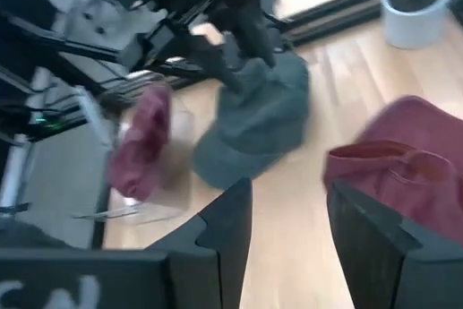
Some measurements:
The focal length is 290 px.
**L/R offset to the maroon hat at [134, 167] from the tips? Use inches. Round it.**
left 8in

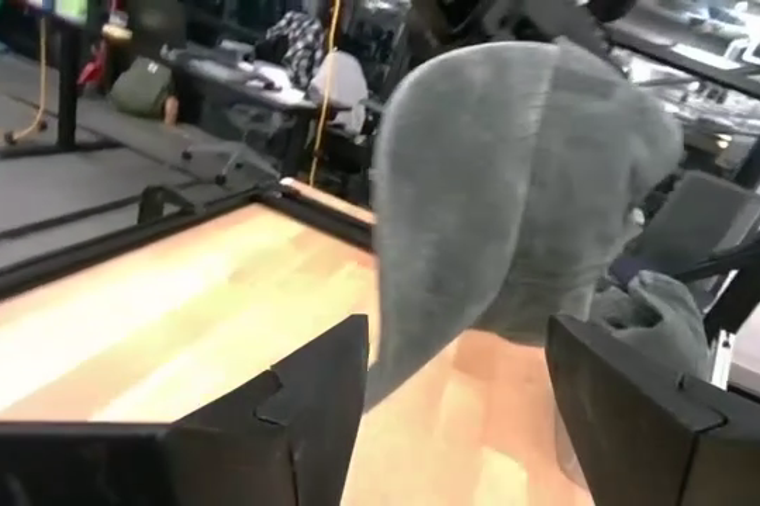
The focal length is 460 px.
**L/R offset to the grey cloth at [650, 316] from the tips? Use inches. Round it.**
right 9in

